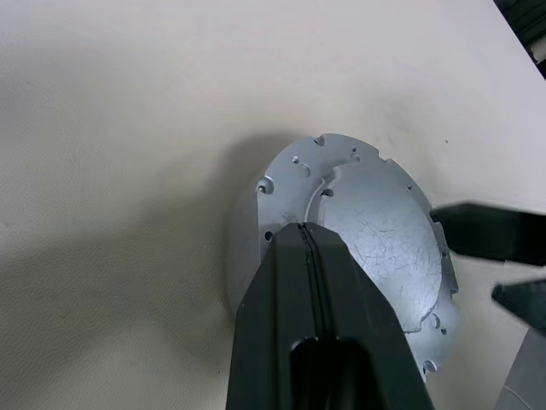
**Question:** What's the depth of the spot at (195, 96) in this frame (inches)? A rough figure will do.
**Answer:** I'd estimate 6 inches.

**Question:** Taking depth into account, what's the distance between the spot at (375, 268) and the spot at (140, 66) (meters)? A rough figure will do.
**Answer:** Looks like 0.12 meters.

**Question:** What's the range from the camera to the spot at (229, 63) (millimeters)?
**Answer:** Depth: 156 millimeters.

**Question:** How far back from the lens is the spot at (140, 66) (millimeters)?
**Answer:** 131 millimeters, roughly.

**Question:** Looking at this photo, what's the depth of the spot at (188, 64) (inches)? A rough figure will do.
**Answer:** Around 6 inches.

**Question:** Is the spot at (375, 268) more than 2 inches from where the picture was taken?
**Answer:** yes

